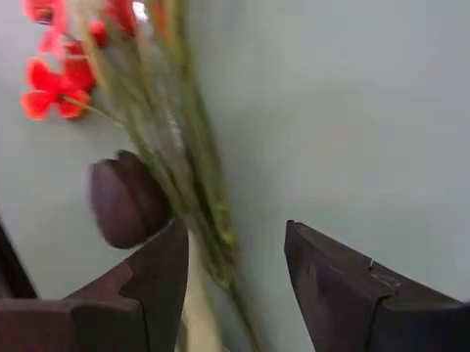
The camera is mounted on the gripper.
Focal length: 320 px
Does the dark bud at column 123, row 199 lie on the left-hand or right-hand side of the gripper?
left

